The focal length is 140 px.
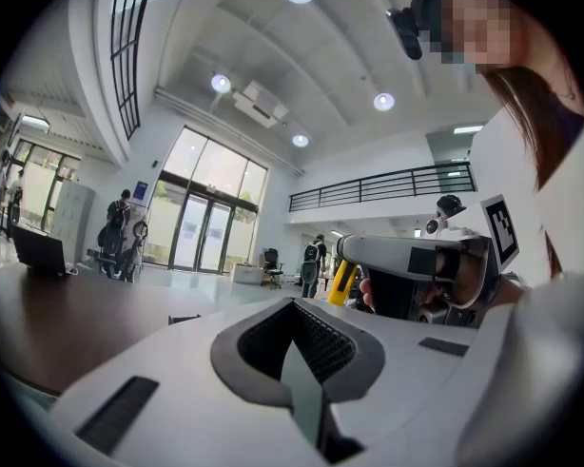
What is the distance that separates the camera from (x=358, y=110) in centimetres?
363.2

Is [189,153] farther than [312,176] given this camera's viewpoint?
No

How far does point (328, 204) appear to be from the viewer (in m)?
4.730

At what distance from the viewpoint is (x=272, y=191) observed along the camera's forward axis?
548.6cm

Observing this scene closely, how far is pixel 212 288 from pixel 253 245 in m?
2.260

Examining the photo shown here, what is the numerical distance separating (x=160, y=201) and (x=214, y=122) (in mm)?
2857

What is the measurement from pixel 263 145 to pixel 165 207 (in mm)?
3906

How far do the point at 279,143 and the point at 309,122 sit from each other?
4.928ft

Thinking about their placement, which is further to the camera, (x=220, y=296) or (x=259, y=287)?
(x=259, y=287)

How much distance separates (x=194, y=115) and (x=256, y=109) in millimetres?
1949

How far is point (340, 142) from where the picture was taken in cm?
473.5

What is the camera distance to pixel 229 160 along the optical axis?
14.781 ft

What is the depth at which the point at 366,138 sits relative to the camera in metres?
4.033

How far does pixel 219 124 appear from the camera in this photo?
3.533 m

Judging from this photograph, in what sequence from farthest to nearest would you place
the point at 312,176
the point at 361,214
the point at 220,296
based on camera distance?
the point at 312,176, the point at 361,214, the point at 220,296

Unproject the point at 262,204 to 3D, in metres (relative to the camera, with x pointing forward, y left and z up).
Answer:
(5.214, 1.077, 1.060)

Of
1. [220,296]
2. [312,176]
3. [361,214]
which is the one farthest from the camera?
[312,176]

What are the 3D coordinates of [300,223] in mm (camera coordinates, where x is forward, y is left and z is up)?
(5694, -323, 379)

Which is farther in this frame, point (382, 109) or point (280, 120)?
point (280, 120)

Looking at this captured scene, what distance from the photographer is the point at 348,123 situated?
4.222m

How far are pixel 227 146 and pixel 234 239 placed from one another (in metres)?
3.297

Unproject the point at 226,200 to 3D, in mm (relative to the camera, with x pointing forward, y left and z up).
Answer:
(4489, 2175, 1107)

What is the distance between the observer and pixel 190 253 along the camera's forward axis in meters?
3.826
